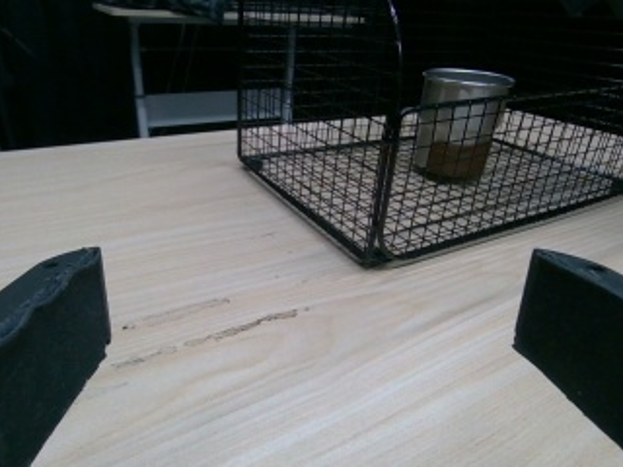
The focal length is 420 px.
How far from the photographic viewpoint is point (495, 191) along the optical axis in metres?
0.398

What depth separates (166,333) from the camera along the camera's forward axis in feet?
0.668

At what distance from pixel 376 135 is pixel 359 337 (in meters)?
0.352

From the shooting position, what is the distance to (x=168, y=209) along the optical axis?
12.76 inches

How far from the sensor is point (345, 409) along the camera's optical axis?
0.571 ft

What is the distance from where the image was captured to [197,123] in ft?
5.712

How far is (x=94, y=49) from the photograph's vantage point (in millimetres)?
1685

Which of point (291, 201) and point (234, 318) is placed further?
point (291, 201)

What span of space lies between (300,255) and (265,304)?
5.6 centimetres

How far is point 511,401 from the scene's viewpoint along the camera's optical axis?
0.186 metres

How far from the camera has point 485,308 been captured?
0.243 m

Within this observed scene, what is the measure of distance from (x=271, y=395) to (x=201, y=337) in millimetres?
49

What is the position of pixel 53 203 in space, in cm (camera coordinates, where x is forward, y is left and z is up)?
(32.1, 20.6, 2.4)

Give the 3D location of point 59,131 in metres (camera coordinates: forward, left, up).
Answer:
(1.717, 1.080, 0.439)

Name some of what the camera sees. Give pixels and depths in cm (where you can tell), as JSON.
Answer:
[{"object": "cup", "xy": [458, 121]}, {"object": "basket", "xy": [388, 195], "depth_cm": 23.9}]

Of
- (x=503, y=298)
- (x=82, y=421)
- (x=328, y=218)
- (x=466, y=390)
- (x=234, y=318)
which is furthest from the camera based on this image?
(x=328, y=218)

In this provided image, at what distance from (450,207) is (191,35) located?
5.974 ft

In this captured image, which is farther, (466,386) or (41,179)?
(41,179)
